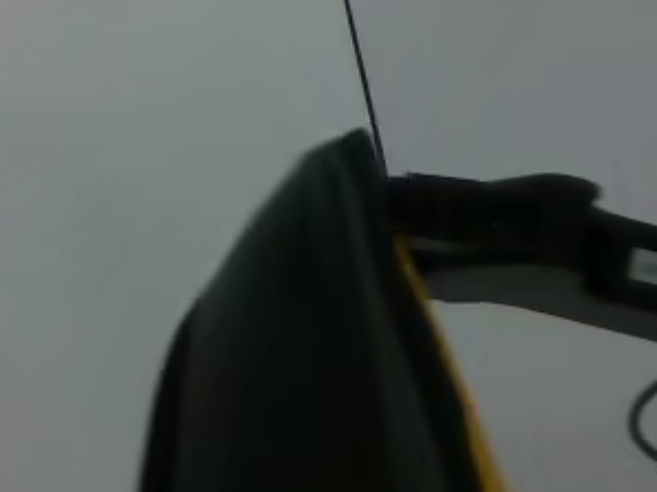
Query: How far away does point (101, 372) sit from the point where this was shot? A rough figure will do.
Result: 71 centimeters.
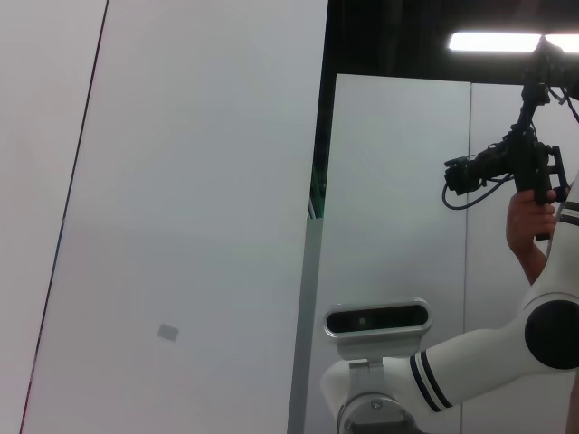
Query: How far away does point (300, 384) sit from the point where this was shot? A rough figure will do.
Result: 147 centimeters.
